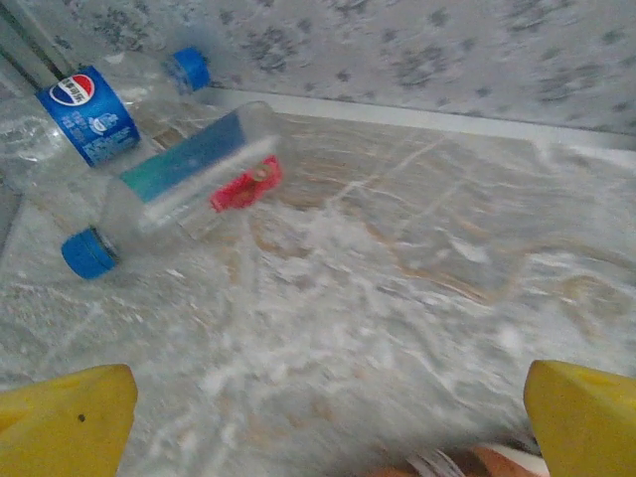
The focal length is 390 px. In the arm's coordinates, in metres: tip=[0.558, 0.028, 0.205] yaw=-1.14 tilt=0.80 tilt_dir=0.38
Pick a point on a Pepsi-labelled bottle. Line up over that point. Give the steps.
Pepsi-labelled bottle: pixel (90, 113)
Where the gripper would land: (316, 384)
Offset right in the image: about -0.150 m
Offset up in the image: about 0.166 m
Image right, in the arm's axes = (cos(yaw), sin(yaw)) = (cos(-1.14), sin(-1.14)) = (0.418, -0.909)
Image up, in the arm's axes = (-sin(yaw), cos(yaw)) = (0.909, 0.418)
Move = offset right * image right + offset up * image up = -0.150 * (0.418, -0.909) + 0.166 * (0.909, 0.418) = (0.088, 0.206) m
Goal = tip + move = (0.558, 0.028) + (0.088, 0.206) = (0.646, 0.234) m
Length of the move = sqrt(0.088^2 + 0.206^2) = 0.224 m
Already lined up (within 0.02 m)? 0.224 >= 0.02, so no
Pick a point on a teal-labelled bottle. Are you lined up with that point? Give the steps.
Teal-labelled bottle: pixel (180, 183)
Where the gripper would land: (316, 384)
Offset right in the image: about -0.088 m
Offset up in the image: about 0.118 m
Image right, in the arm's axes = (cos(yaw), sin(yaw)) = (cos(-1.14), sin(-1.14)) = (0.418, -0.909)
Image up, in the arm's axes = (-sin(yaw), cos(yaw)) = (0.909, 0.418)
Move = offset right * image right + offset up * image up = -0.088 * (0.418, -0.909) + 0.118 * (0.909, 0.418) = (0.070, 0.129) m
Goal = tip + move = (0.558, 0.028) + (0.070, 0.129) = (0.628, 0.157) m
Length of the move = sqrt(0.070^2 + 0.129^2) = 0.147 m
Lined up (within 0.02 m)? 0.147 >= 0.02, so no
